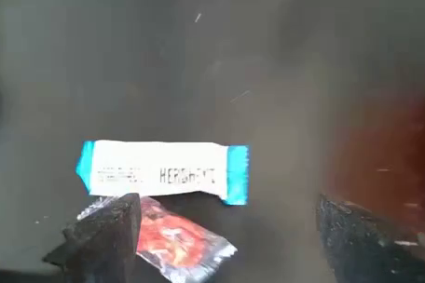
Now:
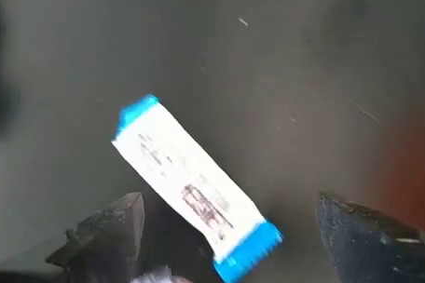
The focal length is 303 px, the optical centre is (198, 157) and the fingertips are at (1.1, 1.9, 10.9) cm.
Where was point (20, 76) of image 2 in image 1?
[6, 75]
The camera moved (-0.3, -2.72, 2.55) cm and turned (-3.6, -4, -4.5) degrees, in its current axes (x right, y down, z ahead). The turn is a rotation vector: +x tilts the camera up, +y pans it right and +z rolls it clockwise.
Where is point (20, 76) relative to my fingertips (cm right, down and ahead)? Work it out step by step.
Match in image 1: (6, 75)
Lens distortion: small
Corrected for the turn = (6, 75) rotated by (3.6, 4, 4.5) degrees = (38, 44)
Shift in y = 44 - 76 = -32 px
Pixels from centre = 44 - 157 = -113 px
Depth = (focal length × move down - pixels from centre × move ahead) / shift = (303 × (-2.72) - (-113) × 2.55) / (-32) = (-824.16 - (-288.15)) / (-32) = -536.01 / (-32) = 16.8 cm
Right of the camera = (x - centre x) × depth / focal length = (20 - 198) × 16.8 / 303 = -9.9 cm
Down from the camera = (y - centre y) × depth / focal length = (76 - 157) × 16.8 / 303 = -4.5 cm
Offset = (right, down, depth) - fingertips = (-9.9, -4.5, 16.8) - (1.1, 1.9, 10.9) = (-11.0, -6.4, 5.9) cm
Between the fingers? no
